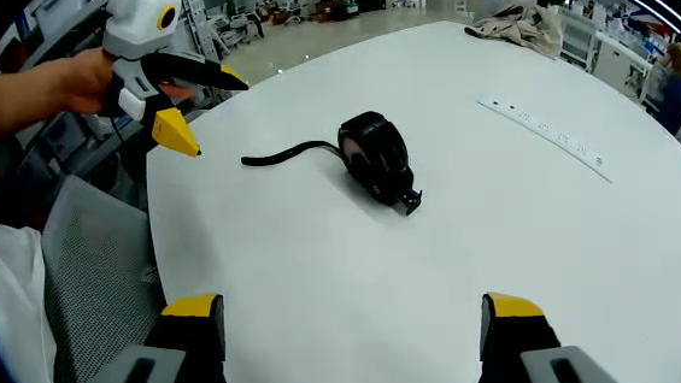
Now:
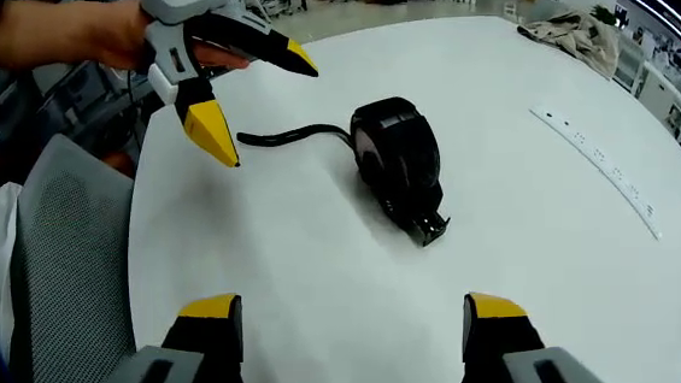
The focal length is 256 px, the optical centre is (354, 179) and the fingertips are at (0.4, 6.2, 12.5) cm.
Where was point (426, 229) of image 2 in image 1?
[406, 202]
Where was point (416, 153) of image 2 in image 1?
[390, 147]
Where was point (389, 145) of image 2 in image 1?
[370, 145]
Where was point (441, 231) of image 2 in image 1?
[418, 202]
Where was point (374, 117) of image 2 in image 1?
[356, 128]
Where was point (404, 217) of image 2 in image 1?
[389, 195]
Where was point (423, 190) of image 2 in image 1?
[399, 173]
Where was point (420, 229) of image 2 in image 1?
[401, 203]
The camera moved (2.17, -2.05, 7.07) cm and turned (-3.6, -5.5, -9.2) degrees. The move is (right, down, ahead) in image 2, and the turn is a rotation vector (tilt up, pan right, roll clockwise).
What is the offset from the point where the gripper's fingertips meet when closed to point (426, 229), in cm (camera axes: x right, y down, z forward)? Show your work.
Same point in image 1: (406, 202)
Lens distortion: small
Without the rotation = (406, 202) rotated by (3.6, 5.5, 9.2) degrees = (429, 196)
Disparity in y = 196 - 229 = -33 px
Pixels from centre = 196 - 179 = 17 px
Depth = (focal length * move down - pixels from centre * move ahead) / disparity = (256 * (-2.05) - 17 * 7.07) / (-33) = (-524.8 - 120.19) / (-33) = -644.99 / (-33) = 19.5 cm
Right of the camera ~ 5.7 cm
Down from the camera ~ 4.1 cm
From the fingertips = (right, down, depth) - fingertips = (5.7, 4.1, 19.5) - (0.4, 6.2, 12.5) = (5.3, -2.1, 7.0) cm
If I closed now, would that point be between the fingertips? no
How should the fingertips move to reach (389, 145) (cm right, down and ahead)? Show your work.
Same point in image 1: (370, 145)
Lens distortion: small
Without the rotation = (370, 145) rotated by (3.6, 5.5, 9.2) degrees = (402, 133)
Disparity in x = 402 - 389 = 13 px
Pixels from centre = 402 - 354 = 48 px
Depth = (focal length * move right - pixels from centre * move ahead) / disparity = (256 * 2.17 - 48 * 7.07) / 13 = (555.52 - 339.36) / 13 = 216.16 / 13 = 16.6 cm
Right of the camera = (x - centre x) * depth / focal length = (389 - 354) * 16.6 / 256 = 2.3 cm
Down from the camera = (y - centre y) * depth / focal length = (145 - 179) * 16.6 / 256 = -2.2 cm
From the fingertips = (right, down, depth) - fingertips = (2.3, -2.2, 16.6) - (0.4, 6.2, 12.5) = (1.9, -8.4, 4.1) cm
If I closed now, would that point be between the fingertips? no
